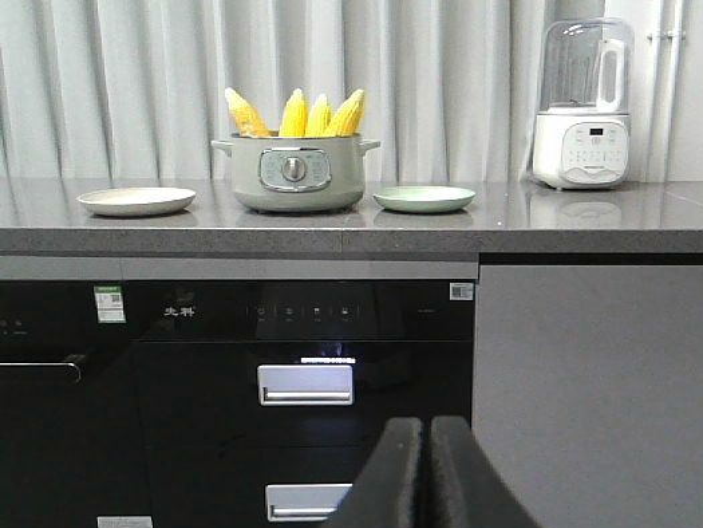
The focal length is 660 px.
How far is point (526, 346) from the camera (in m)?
1.143
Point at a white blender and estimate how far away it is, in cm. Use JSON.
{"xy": [581, 119], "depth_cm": 143.7}
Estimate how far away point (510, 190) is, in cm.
150.8
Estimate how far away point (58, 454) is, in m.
1.221
